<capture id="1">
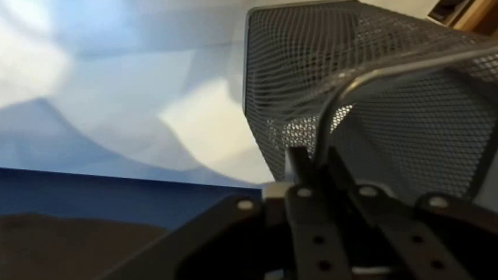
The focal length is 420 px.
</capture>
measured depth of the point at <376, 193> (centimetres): 12.9
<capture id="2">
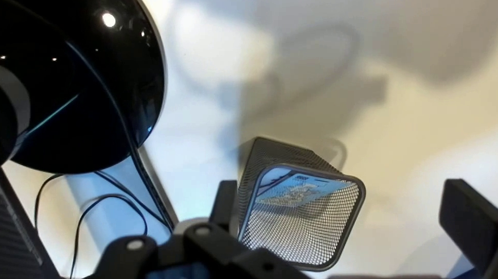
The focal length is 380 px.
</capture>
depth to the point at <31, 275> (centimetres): 21.7
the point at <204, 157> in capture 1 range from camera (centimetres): 40.9
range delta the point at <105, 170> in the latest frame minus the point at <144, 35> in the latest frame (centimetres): 5.3
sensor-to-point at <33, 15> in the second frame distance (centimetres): 28.7
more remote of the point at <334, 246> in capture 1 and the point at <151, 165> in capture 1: point at <151, 165> in capture 1
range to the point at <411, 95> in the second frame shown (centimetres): 40.6
